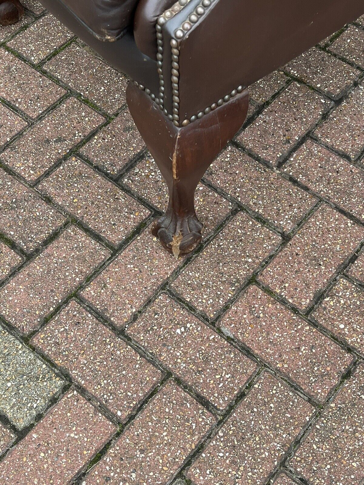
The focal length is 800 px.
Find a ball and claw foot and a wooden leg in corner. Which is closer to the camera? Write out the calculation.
Ball and claw foot: pixel (178, 233), depth: about 126.5 cm
Wooden leg in corner: pixel (183, 160), depth: about 111.1 cm
Depths: 111.1 < 126.5
Closer: wooden leg in corner
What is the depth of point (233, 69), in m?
1.06
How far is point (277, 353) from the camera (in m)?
1.22
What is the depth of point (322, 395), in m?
1.19
